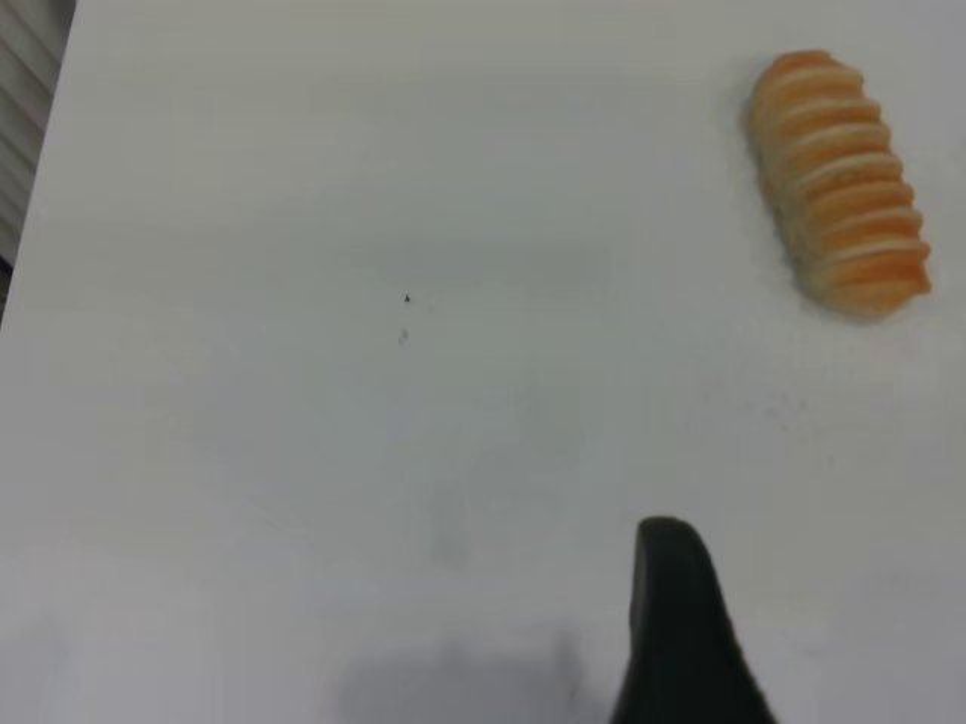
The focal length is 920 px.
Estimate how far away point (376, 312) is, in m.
0.47
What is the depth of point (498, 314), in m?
0.47
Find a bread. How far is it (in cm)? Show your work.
Pixel: (839, 199)
Edges: (786, 54), (885, 315)
Apparent size = √((885 - 786)² + (315 - 54)²) = 279 px
Actual size ≈ 14.6 cm
Depth = focal length × actual size / apparent size = 920 × 14.6 / 279 = 48.1 cm
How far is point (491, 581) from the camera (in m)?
0.43
